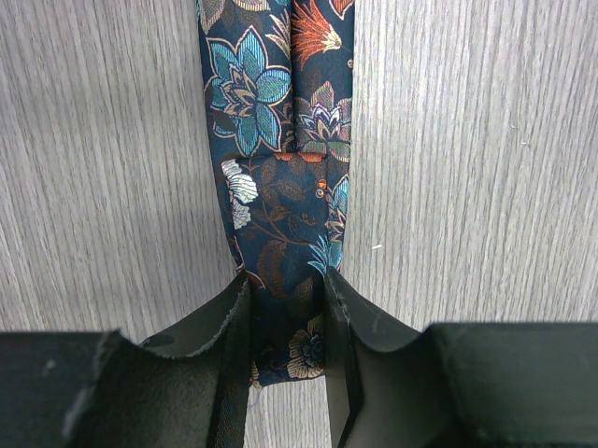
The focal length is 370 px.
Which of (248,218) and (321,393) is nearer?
(248,218)

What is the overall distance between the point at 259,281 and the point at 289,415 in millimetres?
97

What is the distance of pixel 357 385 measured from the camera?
0.215 feet

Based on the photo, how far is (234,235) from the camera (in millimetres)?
121

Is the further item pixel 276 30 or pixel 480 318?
pixel 480 318

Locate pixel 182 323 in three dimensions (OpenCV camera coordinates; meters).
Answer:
(-0.028, 0.023, 0.086)

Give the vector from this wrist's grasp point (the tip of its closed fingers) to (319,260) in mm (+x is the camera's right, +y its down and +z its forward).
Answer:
(10, -7, -26)

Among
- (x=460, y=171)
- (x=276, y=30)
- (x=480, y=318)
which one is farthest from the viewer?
(x=480, y=318)

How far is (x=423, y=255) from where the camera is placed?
0.156 metres

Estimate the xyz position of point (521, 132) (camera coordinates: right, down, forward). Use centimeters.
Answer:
(8.6, -3.6, 14.1)

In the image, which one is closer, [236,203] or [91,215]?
[236,203]

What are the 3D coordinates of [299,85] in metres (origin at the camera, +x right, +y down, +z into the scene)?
(0.000, -0.048, 0.126)

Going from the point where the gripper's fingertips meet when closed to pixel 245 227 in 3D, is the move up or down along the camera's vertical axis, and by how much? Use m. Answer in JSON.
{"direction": "up", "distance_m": 0.018}

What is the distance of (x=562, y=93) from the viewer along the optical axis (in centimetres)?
13.7

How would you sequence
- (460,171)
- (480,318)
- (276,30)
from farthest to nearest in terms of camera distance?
(480,318)
(460,171)
(276,30)

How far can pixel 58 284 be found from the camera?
157 mm

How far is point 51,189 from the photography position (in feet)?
0.475

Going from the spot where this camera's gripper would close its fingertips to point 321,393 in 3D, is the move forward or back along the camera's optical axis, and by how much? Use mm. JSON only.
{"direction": "forward", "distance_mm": 28}

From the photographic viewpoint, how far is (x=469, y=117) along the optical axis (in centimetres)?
13.9

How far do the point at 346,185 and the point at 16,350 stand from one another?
0.385 ft

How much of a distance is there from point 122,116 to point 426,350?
137 mm

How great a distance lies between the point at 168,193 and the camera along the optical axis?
14.6 centimetres

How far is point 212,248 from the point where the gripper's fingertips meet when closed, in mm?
34

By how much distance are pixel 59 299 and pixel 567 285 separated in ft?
0.738

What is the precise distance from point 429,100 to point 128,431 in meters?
0.138

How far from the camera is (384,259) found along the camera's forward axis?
0.156m

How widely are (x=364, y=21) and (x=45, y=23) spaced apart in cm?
11.2
